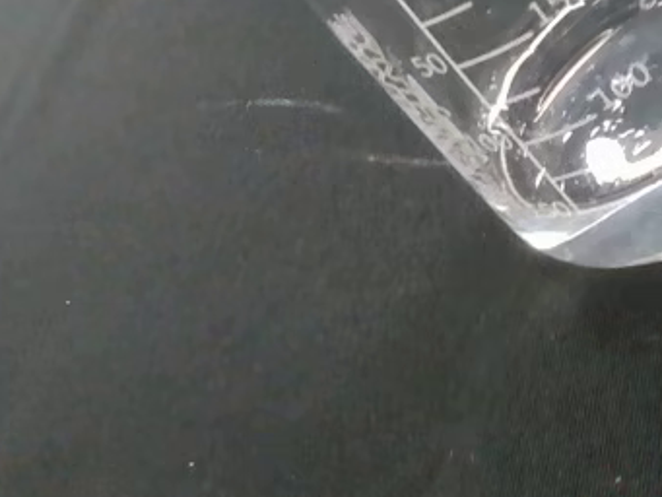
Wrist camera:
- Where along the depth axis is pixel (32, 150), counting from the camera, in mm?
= 401
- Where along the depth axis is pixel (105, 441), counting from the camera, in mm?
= 268
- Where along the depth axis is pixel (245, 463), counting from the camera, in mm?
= 232
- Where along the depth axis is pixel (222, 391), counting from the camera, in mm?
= 251
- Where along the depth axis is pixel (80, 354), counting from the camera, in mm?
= 299
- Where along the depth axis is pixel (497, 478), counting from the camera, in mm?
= 189
